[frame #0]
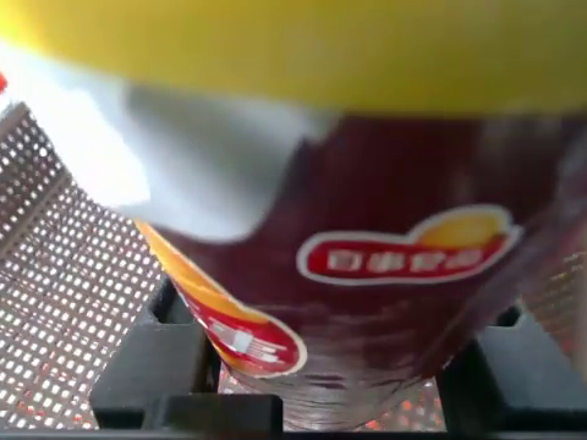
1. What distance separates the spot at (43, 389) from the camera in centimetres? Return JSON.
{"value_cm": 32.0}
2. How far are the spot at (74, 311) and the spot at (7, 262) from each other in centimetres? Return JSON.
{"value_cm": 9.1}
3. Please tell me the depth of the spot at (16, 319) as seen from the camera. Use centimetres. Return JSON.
{"value_cm": 35.2}
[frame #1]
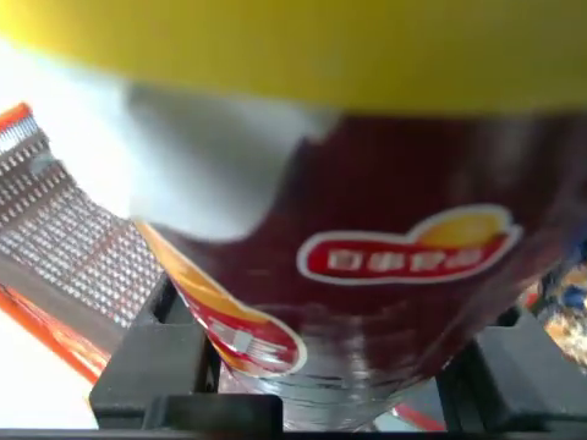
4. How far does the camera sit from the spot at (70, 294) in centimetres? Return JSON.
{"value_cm": 45.1}
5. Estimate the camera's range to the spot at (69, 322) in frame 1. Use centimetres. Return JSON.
{"value_cm": 40.9}
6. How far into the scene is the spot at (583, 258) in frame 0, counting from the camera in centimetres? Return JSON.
{"value_cm": 26.7}
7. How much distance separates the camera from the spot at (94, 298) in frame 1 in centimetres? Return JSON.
{"value_cm": 45.4}
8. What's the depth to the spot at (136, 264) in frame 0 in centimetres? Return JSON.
{"value_cm": 37.5}
